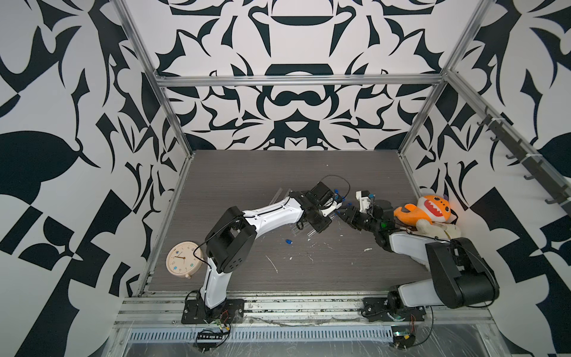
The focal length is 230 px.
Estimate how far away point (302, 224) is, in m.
0.741
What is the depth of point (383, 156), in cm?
125.1
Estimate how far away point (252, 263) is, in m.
0.858
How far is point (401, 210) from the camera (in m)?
0.983
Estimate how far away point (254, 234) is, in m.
0.485
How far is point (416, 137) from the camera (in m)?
1.184
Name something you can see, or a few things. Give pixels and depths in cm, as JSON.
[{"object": "aluminium frame front rail", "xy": [349, 310], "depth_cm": 76.3}]
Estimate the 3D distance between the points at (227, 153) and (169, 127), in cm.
30.9
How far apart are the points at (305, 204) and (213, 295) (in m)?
0.345
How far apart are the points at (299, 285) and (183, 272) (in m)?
0.418
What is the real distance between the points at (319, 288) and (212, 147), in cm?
90.3
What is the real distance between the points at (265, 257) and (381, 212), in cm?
46.1
